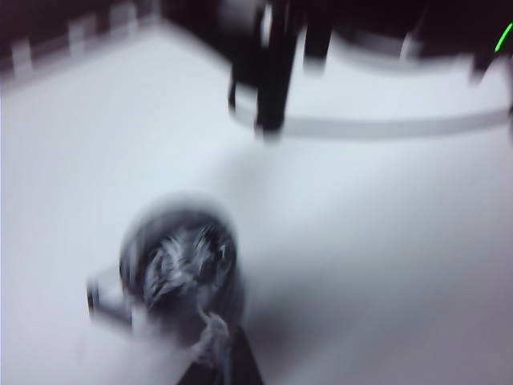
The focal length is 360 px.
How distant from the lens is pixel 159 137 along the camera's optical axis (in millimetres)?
396

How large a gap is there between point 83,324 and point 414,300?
279 mm

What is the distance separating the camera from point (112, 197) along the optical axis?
363 millimetres

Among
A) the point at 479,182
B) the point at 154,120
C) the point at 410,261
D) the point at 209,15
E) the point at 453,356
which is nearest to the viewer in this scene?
the point at 209,15

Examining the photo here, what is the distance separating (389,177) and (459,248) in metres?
0.091

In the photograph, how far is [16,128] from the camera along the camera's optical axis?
40.6 centimetres

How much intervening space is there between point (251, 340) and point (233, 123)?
0.735 ft

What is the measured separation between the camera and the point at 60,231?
13.68 inches

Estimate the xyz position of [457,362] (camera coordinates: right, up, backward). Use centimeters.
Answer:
(15.2, -13.2, -28.5)

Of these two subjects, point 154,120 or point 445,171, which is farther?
point 154,120

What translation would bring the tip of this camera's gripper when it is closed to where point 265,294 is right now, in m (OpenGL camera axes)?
(0.011, -0.050, -0.219)

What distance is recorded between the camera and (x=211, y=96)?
0.421 meters

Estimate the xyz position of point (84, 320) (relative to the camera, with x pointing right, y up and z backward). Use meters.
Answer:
(-0.151, -0.107, -0.308)

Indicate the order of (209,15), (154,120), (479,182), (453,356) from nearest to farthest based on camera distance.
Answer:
(209,15) < (453,356) < (479,182) < (154,120)

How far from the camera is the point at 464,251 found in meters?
0.328

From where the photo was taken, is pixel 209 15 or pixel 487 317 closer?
pixel 209 15

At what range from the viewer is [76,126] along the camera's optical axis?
0.405 meters

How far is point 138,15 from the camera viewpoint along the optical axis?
19.05 inches

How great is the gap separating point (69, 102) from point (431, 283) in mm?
423

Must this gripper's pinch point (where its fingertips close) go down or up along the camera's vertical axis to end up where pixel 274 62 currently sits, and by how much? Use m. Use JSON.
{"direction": "up", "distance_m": 0.111}

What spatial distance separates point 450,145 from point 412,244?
12.3cm

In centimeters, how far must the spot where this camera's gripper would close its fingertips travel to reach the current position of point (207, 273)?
14.1

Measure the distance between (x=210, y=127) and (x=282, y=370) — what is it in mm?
251

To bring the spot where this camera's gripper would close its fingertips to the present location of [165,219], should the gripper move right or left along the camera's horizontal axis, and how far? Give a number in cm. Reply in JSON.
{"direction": "left", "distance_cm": 5.9}

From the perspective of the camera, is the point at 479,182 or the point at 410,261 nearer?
the point at 410,261

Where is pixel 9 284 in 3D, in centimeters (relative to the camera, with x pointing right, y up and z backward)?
(-22.6, -8.2, -32.4)

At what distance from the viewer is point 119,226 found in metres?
0.349
